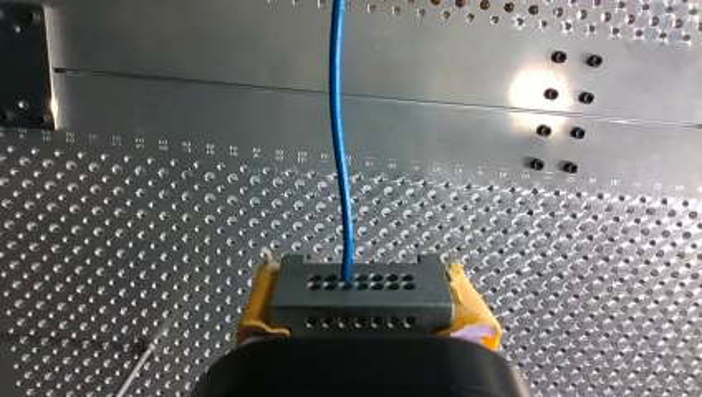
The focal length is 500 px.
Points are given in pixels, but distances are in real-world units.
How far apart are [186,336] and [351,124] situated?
26.4 centimetres

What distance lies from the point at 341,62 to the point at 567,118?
7.81 inches

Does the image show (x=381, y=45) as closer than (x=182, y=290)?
Yes

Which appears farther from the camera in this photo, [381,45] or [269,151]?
[269,151]

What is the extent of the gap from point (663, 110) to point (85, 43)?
48.6 centimetres

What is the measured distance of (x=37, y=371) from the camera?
0.502 meters

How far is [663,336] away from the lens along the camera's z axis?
0.497 m

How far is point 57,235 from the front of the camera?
1.502ft

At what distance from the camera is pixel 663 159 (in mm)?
442

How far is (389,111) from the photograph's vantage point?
42.6 cm

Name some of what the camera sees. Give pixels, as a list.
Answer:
- cable (338, 124)

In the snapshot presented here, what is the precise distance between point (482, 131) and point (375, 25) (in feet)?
0.419

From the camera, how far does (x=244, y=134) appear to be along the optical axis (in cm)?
43.2

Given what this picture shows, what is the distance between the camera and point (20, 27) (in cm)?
40.0

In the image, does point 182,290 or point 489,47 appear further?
point 182,290

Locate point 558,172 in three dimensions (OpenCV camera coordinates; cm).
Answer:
(18.3, -3.5, 44.4)

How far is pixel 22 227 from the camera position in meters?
0.455

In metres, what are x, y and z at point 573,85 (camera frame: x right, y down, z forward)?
(0.185, -0.107, 0.421)
